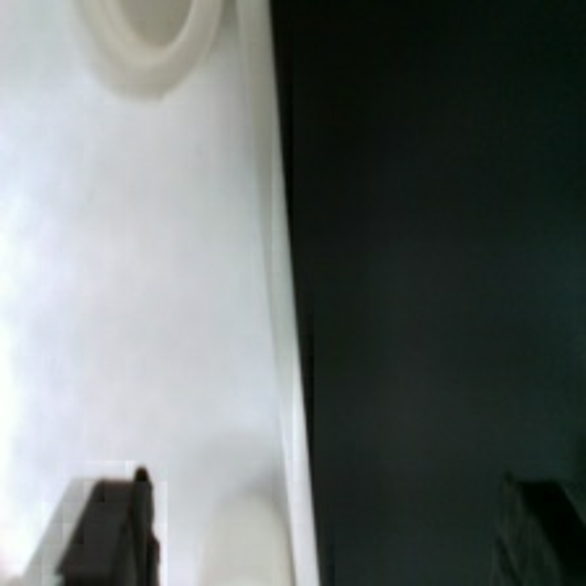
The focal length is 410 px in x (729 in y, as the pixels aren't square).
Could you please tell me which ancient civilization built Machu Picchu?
Machu Picchu was built by the Inca civilization.
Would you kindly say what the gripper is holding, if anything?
It doesn't appear to be holding anything.
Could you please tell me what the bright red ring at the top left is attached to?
The ring is white, not red; it's against a white surface.
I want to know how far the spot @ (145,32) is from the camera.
4.3 in.
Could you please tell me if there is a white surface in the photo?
Yes, there is.
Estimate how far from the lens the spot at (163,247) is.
4.8 in.
